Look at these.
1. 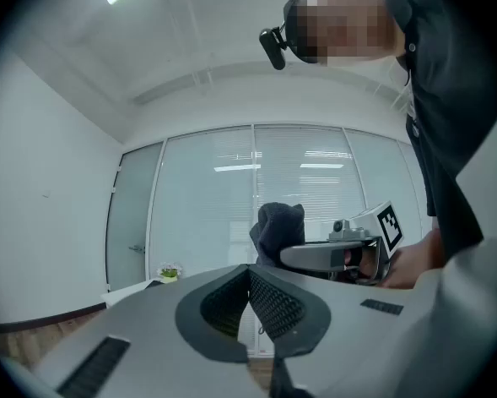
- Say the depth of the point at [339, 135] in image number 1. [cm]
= 112.3
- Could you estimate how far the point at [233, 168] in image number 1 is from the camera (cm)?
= 114.5
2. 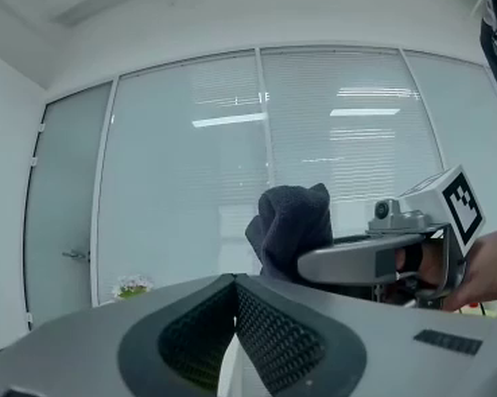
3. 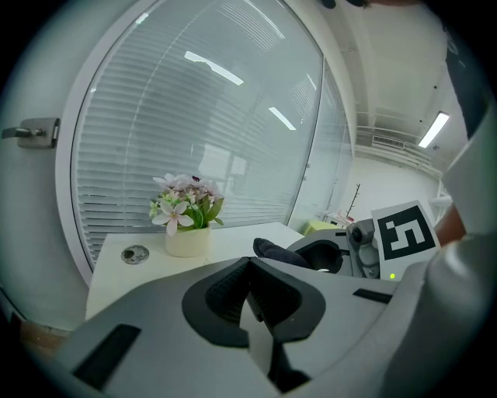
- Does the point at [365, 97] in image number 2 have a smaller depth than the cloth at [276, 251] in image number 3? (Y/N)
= N.
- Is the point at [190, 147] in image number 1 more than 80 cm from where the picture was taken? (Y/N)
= Y.
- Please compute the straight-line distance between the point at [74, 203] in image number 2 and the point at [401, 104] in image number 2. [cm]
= 217.5
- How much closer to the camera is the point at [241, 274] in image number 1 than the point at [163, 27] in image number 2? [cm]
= 112.6
